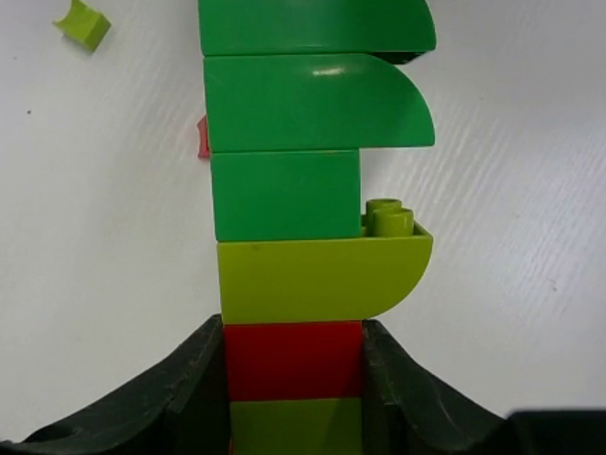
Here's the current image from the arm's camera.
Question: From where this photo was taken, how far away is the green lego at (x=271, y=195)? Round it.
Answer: It's roughly 12cm from the lens.

